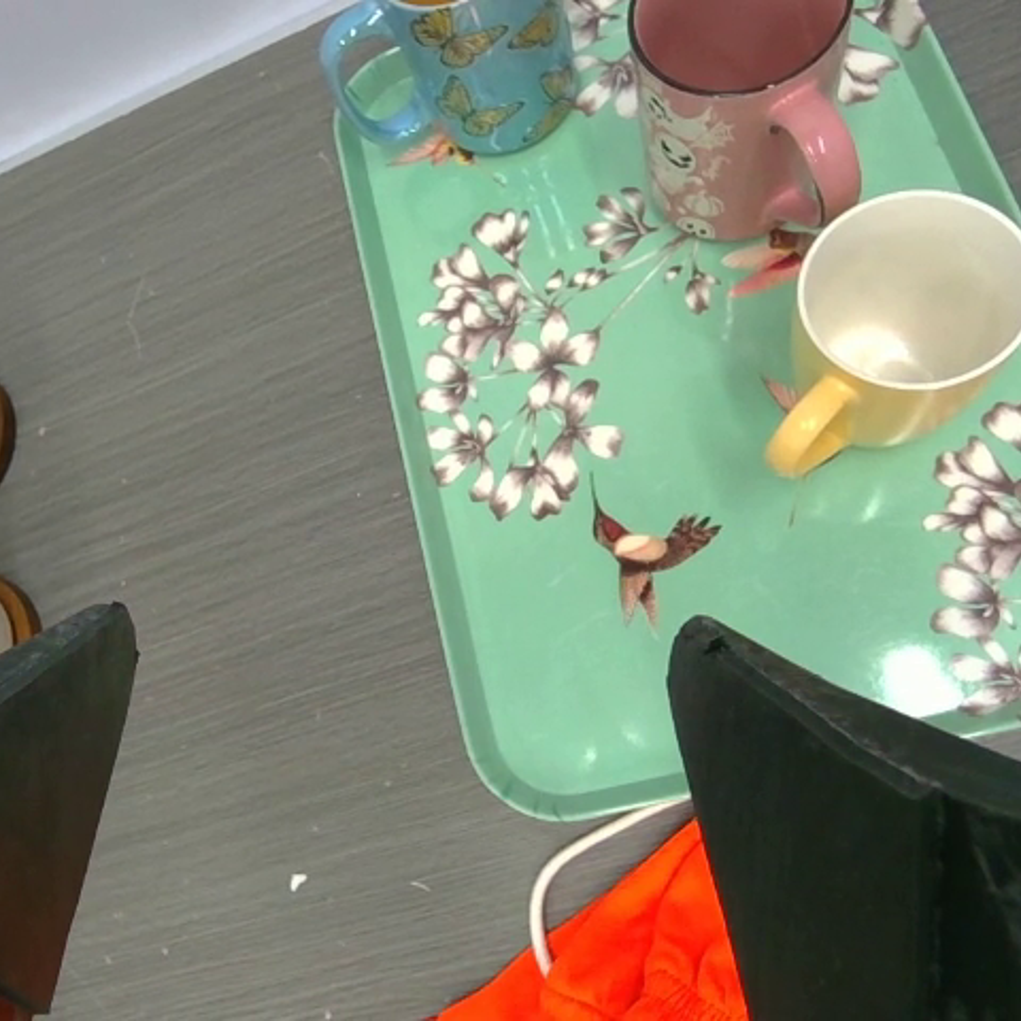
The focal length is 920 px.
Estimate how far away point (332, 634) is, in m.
0.488
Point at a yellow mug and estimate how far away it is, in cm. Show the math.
Pixel: (917, 292)
Edge pixels: (890, 444), (938, 191)
Size in the image = √((938 - 890)² + (444 - 191)²) = 258 px
Physical size ≈ 10.1 cm
Depth = focal length · physical size / size in the image = 920 · 10.1 / 258 = 36.0 cm
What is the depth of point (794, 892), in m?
0.102
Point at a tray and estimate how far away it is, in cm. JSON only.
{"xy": [960, 573], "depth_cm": 39.9}
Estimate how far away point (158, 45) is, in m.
0.611
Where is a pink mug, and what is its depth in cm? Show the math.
Pixel: (747, 137)
Edge pixels: (640, 121), (838, 114)
Size in the image = √((838 - 640)² + (121 - 114)²) = 198 px
Physical size ≈ 8.3 cm
Depth = focal length · physical size / size in the image = 920 · 8.3 / 198 = 38.6 cm
